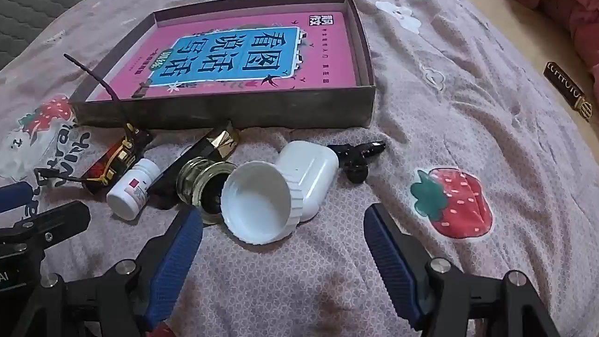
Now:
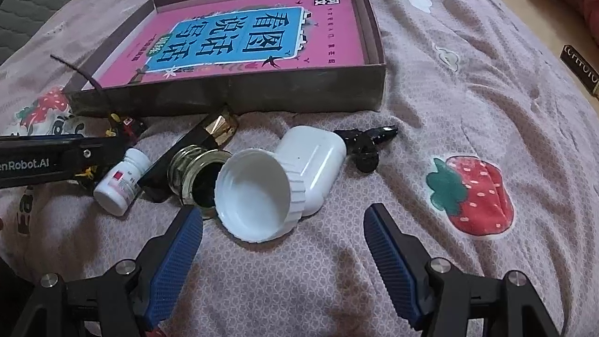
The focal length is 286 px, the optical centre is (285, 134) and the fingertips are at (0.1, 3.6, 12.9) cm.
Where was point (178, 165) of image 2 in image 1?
[187, 175]
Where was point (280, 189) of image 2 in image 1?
[280, 197]
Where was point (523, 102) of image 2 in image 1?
[504, 118]
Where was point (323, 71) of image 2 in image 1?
[318, 91]
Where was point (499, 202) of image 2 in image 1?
[478, 209]
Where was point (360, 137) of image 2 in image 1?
[351, 151]
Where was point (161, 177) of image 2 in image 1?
[169, 186]
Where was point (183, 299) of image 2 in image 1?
[191, 297]
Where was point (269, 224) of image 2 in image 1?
[271, 228]
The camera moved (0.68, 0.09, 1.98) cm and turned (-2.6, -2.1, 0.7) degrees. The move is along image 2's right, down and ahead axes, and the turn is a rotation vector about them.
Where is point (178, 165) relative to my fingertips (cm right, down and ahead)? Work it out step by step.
Same point in image 1: (187, 175)
Lens distortion: small
Corrected for the turn = (187, 175) rotated by (2.6, 2.1, -0.7) degrees = (199, 163)
Parallax in x = 199 − 178 = 21 px
Pixels from centre = 199 − 285 = -86 px
Depth = (focal length × move right − pixels from centre × move ahead) / parallax = (286 × 0.68 − (-86) × 1.98) / 21 = (194.48 − (-170.28)) / 21 = 364.76 / 21 = 17.4 cm
Right of the camera ≈ -6.8 cm
Down from the camera ≈ 2.0 cm
From the fingertips = (right, down, depth) − fingertips = (-6.8, 2.0, 17.4) − (0.1, 3.6, 12.9) = (-6.9, -1.6, 4.5) cm
Between the fingers? no
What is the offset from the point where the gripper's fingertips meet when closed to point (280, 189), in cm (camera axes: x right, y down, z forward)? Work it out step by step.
Same point in image 1: (280, 197)
Lens distortion: too large to triangulate
Depth by eye ≈ 15.0 cm
Right of the camera = (x − centre x) × depth / focal length = (280 − 285) × 15.0 / 286 = -0.3 cm
Down from the camera = (y − centre y) × depth / focal length = (189 − 134) × 15.0 / 286 = 2.9 cm
From the fingertips = (right, down, depth) − fingertips = (-0.3, 2.9, 15.0) − (0.1, 3.6, 12.9) = (-0.4, -0.7, 2.1) cm
Between the fingers? no
